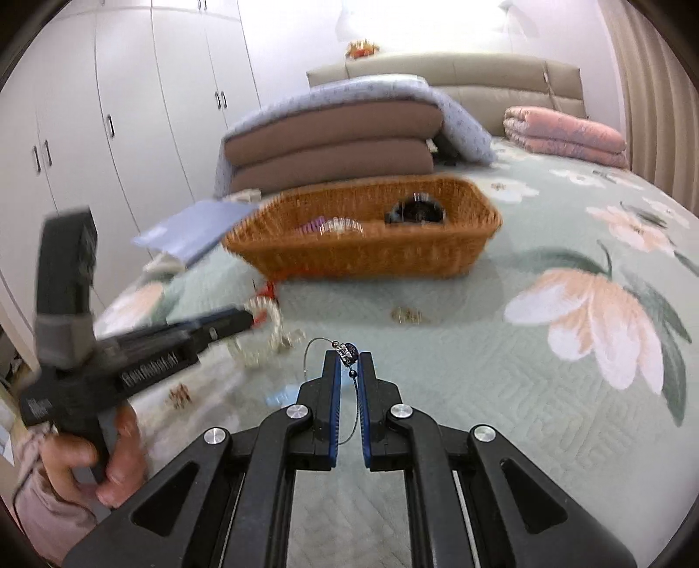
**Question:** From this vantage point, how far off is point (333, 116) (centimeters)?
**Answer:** 60.0 cm.

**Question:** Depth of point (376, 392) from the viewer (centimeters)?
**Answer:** 9.1 cm.

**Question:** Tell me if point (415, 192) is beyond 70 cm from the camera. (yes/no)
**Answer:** No.

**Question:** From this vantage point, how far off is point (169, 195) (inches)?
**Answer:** 44.8 in.

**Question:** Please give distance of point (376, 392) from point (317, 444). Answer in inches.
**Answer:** 1.2 in.

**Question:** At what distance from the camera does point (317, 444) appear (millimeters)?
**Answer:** 70 mm.

